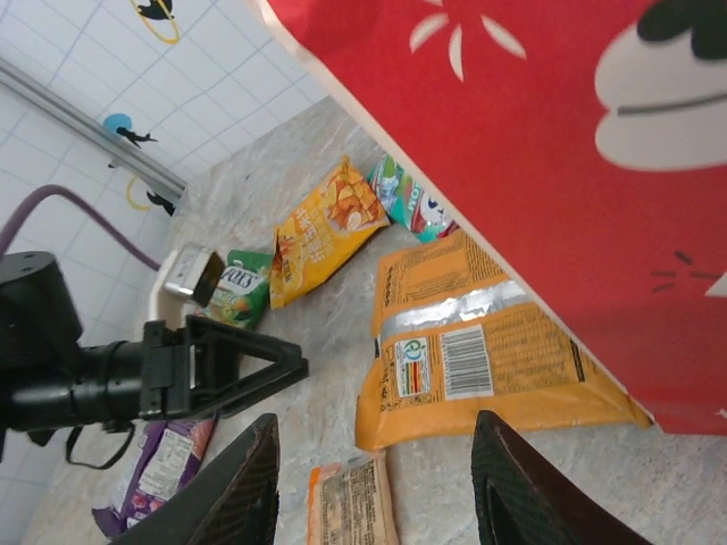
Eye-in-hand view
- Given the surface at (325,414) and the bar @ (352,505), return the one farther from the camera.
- The surface at (325,414).
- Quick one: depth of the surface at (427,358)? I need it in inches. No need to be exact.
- Around 11 inches.
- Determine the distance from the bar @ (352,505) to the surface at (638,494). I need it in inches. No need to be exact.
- Around 7 inches.
